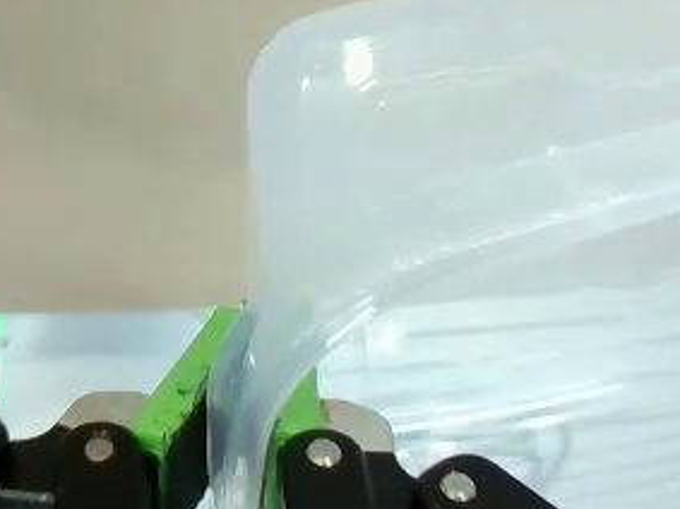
- Which of point (x=241, y=246) and point (x=239, y=42) is at the front, depth-wise?
- Point (x=239, y=42)
- Which one is deeper in the image, point (x=111, y=32) or point (x=102, y=250)?
- Point (x=102, y=250)
- Can you tell how far point (x=42, y=166) is from the camera, in inches?
- About 12.5 in
- the camera and point (x=106, y=210) more than 6.9 in apart? Reply YES or NO.
- YES
- Tell me how far it is between point (x=241, y=246) and point (x=42, y=166). (Unit: inches)
- About 3.5 in
